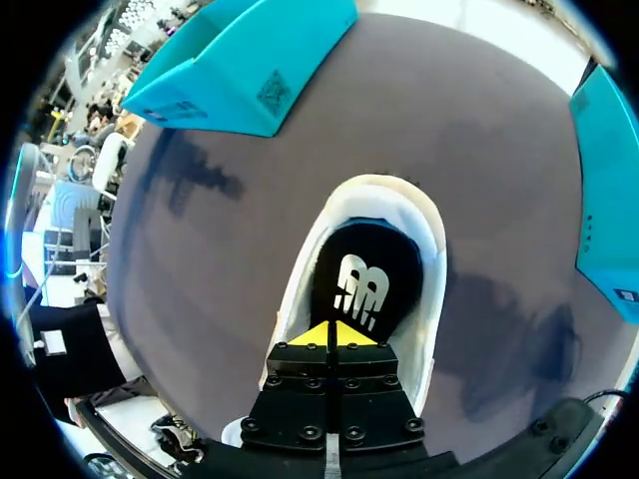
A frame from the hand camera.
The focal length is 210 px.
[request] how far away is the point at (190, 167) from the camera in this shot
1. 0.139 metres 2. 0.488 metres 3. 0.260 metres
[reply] 3.
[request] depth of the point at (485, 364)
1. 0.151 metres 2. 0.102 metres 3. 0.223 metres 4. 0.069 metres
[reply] 1.
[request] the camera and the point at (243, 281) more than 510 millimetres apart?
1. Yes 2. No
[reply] 2.
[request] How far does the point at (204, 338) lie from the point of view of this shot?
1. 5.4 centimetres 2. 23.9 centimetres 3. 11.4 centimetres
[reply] 2.
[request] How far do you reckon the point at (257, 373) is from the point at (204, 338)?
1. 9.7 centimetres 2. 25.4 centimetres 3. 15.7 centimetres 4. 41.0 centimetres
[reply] 1.
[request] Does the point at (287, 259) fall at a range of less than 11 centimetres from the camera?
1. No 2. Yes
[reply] 1.
